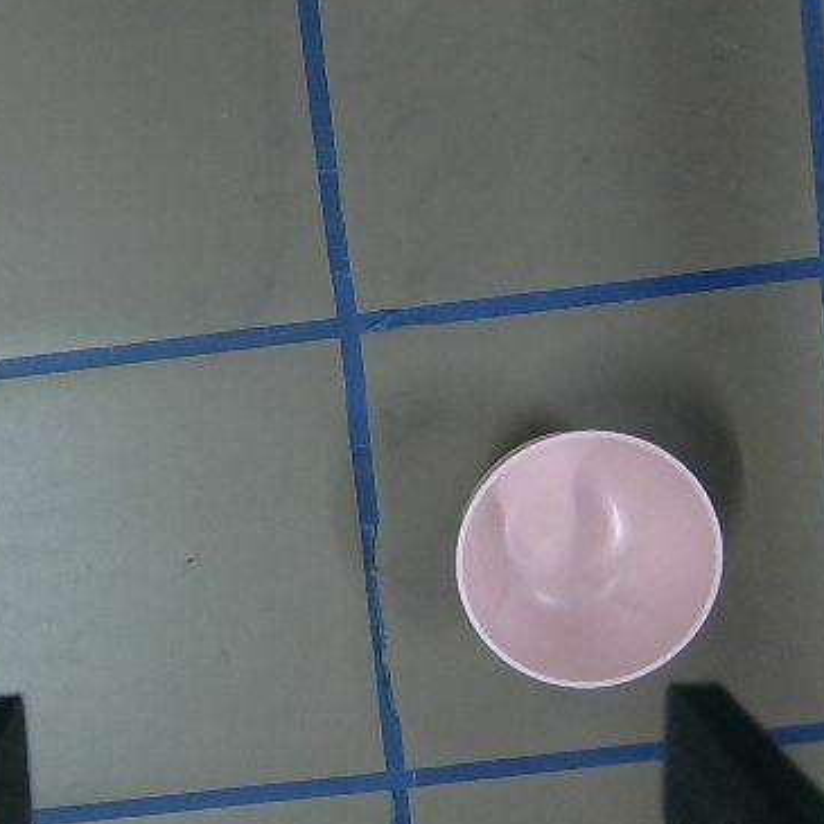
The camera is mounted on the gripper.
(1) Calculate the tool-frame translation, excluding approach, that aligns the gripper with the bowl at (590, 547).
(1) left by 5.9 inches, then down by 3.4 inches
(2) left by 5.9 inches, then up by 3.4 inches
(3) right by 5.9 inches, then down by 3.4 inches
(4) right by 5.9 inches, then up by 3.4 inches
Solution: 3
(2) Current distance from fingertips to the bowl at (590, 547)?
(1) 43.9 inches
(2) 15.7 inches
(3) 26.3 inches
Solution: 2
